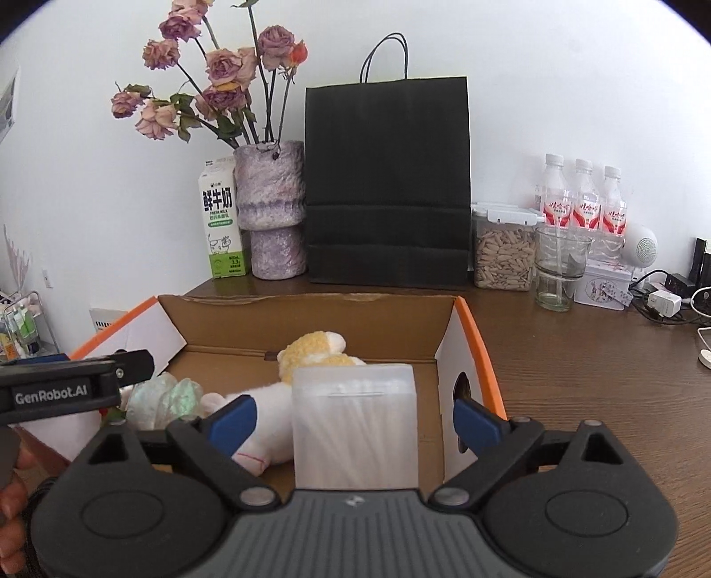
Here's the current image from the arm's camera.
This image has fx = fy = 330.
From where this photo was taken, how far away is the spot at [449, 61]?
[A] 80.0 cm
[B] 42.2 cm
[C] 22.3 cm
[B]
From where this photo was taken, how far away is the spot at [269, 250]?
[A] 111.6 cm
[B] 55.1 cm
[B]
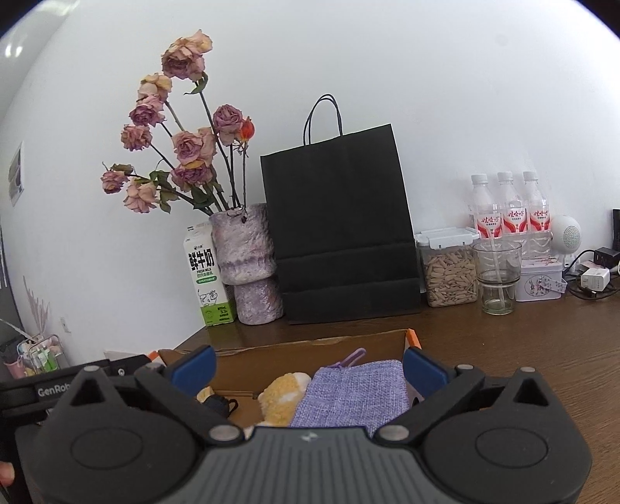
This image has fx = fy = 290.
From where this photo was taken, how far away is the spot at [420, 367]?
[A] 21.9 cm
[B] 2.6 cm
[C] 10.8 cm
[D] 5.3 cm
[C]
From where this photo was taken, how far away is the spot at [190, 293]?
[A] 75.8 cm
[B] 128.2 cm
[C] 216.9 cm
[A]
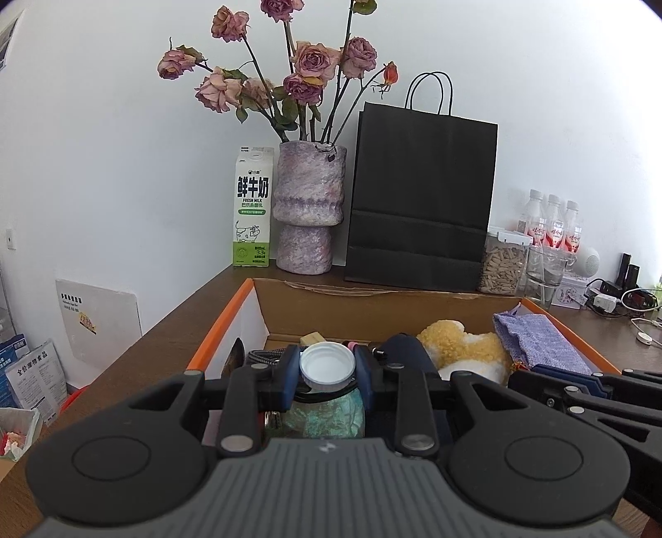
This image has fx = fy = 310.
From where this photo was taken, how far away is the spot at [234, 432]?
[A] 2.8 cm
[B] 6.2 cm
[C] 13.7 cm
[B]
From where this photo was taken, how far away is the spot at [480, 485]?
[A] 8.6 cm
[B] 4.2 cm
[B]
